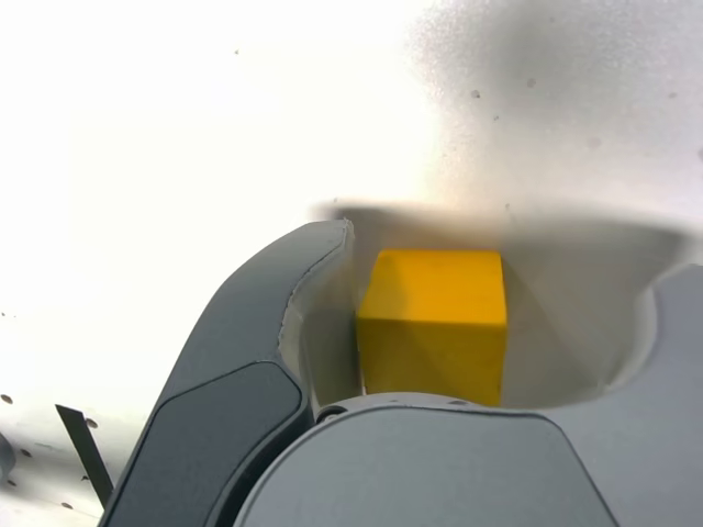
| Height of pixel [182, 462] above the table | 4.0 inches |
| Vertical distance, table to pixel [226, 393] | 3.5 inches |
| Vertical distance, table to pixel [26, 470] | 0.0 inches |
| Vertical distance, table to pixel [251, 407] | 3.6 inches |
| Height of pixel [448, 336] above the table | 1.7 inches |
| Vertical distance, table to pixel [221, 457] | 3.9 inches |
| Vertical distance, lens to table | 5.2 inches |
